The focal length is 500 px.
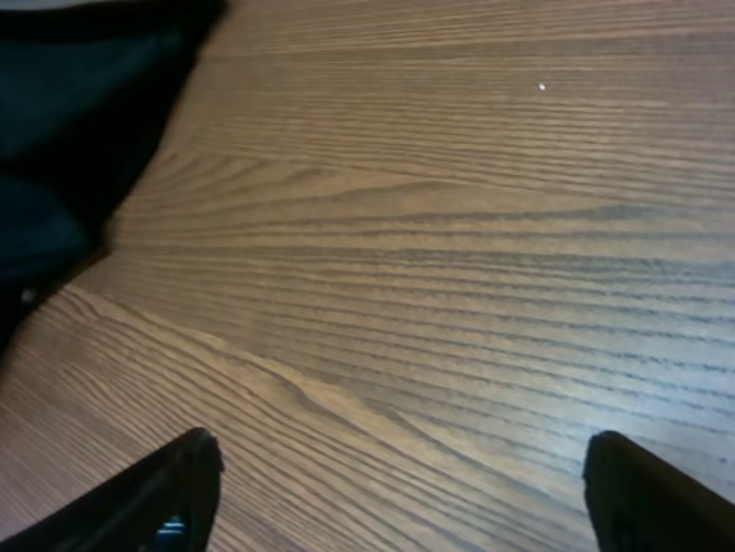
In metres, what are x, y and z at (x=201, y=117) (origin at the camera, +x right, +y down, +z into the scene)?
(-0.129, -0.124, 0.397)

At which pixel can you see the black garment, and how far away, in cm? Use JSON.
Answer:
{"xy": [22, 138], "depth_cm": 35.7}

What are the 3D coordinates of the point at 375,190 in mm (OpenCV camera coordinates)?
(5, -49, 288)

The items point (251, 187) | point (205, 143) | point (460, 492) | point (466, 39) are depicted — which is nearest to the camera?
point (460, 492)

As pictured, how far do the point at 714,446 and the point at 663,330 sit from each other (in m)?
0.05

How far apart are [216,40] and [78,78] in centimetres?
11.2

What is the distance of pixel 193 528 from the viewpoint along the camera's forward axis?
3.41 inches

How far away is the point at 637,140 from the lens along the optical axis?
223mm

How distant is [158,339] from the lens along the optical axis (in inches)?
13.00

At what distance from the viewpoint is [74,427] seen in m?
0.34

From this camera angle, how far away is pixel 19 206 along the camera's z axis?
0.37m

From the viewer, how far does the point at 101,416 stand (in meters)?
0.33

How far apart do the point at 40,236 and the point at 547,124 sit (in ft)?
1.18

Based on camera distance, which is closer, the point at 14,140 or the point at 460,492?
the point at 460,492

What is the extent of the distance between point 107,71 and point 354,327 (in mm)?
291

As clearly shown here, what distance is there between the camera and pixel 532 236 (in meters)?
0.23

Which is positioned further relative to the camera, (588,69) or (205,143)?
(205,143)

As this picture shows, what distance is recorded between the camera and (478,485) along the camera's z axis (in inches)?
8.11
